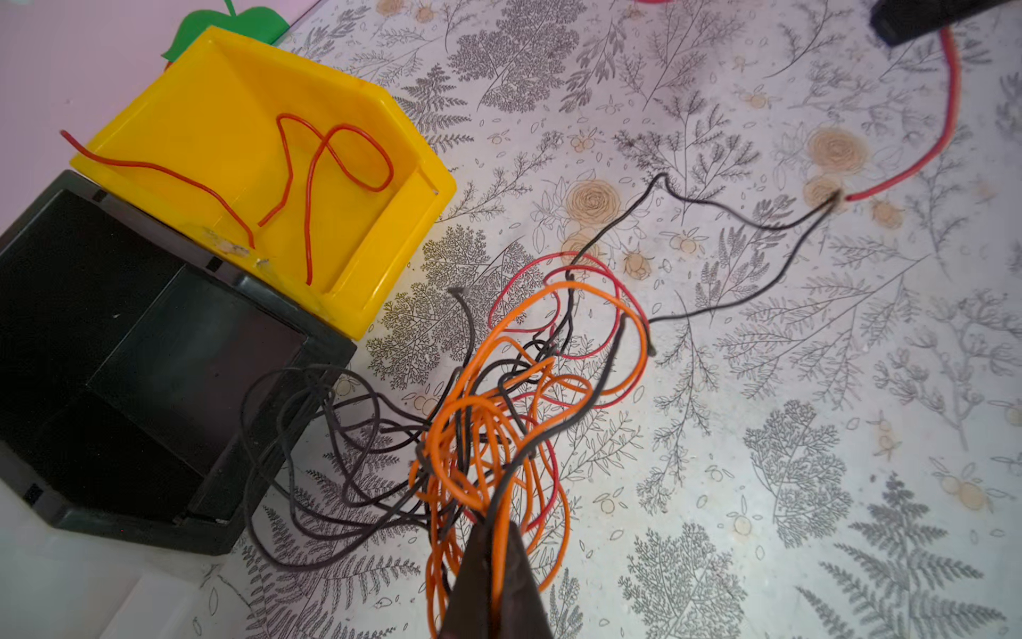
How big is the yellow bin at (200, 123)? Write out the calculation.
True size ≈ 18.5 cm
Opposite edges: (153, 83), (418, 245)
Size in pixels = √((418 - 153)² + (245 - 83)²) = 311 px
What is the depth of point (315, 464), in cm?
22.2
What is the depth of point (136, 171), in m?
0.222
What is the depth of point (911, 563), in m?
0.186
